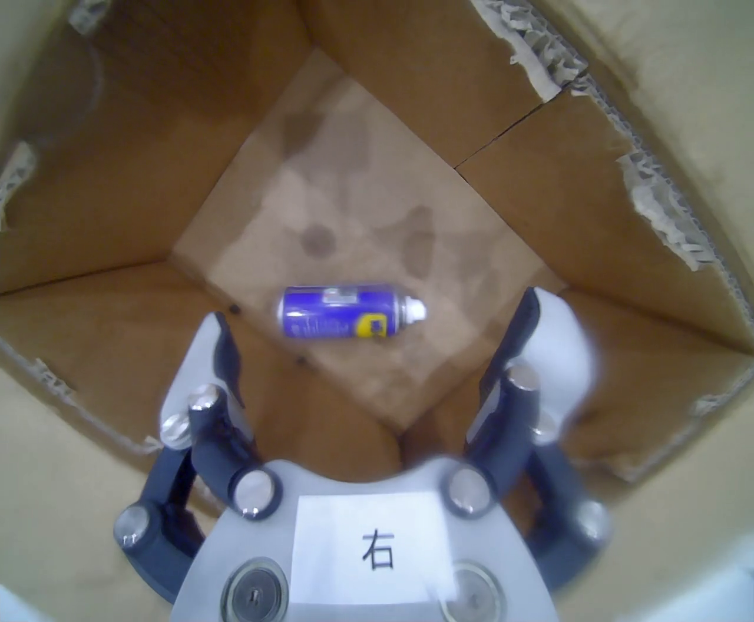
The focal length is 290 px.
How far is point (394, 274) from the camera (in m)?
0.253
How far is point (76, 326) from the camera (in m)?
0.152
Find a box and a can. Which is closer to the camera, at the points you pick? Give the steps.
Box: pixel (116, 175), depth ≈ 14.7 cm
Can: pixel (347, 312), depth ≈ 21.9 cm
Depths: 14.7 < 21.9
Closer to the camera: box
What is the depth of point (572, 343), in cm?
7.7
